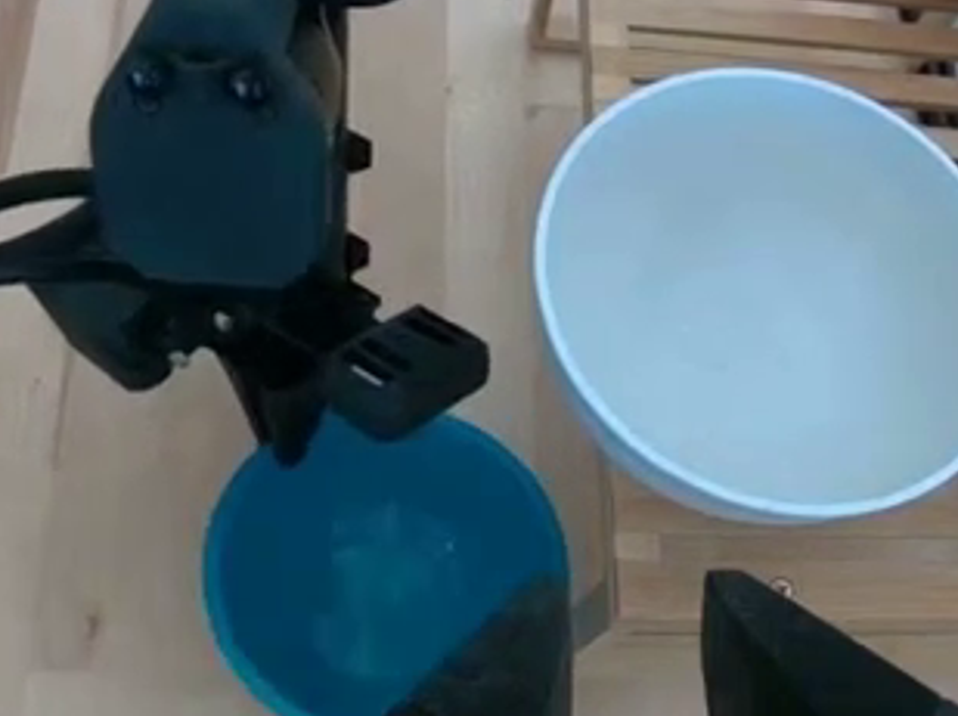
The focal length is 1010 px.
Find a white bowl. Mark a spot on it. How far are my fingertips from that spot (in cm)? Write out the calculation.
Where the fingertips would meet: at (640, 609), depth ≈ 10.9 cm
White bowl: at (773, 261), depth ≈ 34.9 cm
Ahead = object depth - fingertip depth = 34.9 - 10.9 = 24.0 cm
Right of the fingertips ≈ 7.0 cm
Down from the fingertips ≈ -8.0 cm
Total distance = √(ahead² + right² + down²) = √(24.0² + 7.0² + (-8.0)²) = 26.2 cm
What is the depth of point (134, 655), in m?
0.459
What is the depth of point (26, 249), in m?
0.301
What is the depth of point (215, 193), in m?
0.257
